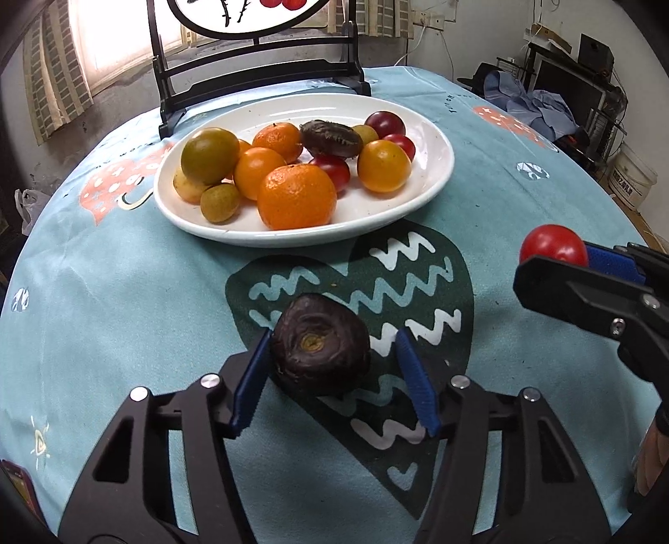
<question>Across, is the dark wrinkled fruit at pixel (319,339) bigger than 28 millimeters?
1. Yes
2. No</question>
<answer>1.</answer>
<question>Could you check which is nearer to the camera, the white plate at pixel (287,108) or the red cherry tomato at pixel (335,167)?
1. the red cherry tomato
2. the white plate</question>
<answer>1.</answer>
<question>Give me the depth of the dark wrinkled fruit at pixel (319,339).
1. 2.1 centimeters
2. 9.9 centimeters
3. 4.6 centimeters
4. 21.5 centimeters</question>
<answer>2.</answer>
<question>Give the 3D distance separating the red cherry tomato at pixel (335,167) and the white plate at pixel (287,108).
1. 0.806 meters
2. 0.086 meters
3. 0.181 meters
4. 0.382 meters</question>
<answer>3.</answer>
